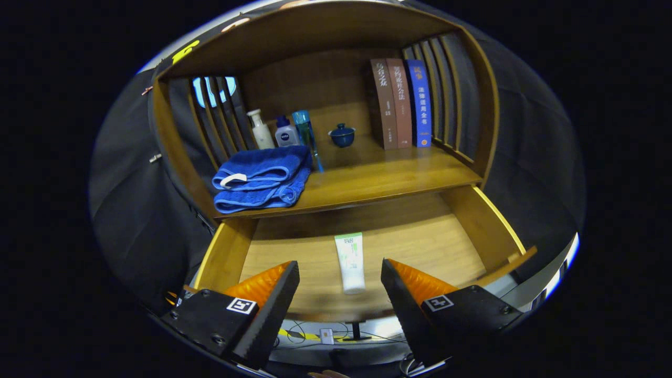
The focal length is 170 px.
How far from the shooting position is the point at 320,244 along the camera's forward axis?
0.336m

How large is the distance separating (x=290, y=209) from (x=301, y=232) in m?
0.128

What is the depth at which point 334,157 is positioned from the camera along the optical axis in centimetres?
40.4

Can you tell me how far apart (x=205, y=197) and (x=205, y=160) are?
2.750 feet

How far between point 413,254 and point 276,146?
0.474 meters

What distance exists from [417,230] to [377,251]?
10.1 cm

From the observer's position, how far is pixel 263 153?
33.3cm

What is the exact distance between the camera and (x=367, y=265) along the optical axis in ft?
0.931

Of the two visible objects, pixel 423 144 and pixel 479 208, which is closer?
pixel 479 208

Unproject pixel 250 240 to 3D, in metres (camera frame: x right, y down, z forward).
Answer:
(-0.213, 0.121, 0.355)

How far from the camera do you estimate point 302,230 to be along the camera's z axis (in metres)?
0.373

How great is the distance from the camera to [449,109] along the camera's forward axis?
0.273 meters

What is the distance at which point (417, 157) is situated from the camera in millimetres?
340

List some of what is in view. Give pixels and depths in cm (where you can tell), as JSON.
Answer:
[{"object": "folded blue towel", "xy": [262, 178], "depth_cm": 27.0}, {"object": "dark blue lidded cup", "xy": [342, 135], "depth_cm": 40.2}, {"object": "countertop", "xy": [378, 176], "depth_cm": 30.2}, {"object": "wooden drawer", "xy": [475, 220], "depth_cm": 25.1}, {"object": "clear blue bottle", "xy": [305, 134]}, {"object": "white bottle", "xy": [261, 129], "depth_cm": 37.5}]

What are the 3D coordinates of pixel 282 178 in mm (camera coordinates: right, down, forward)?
(-95, -33, 270)

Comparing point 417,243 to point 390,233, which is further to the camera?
point 390,233

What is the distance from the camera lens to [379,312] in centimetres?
20.7
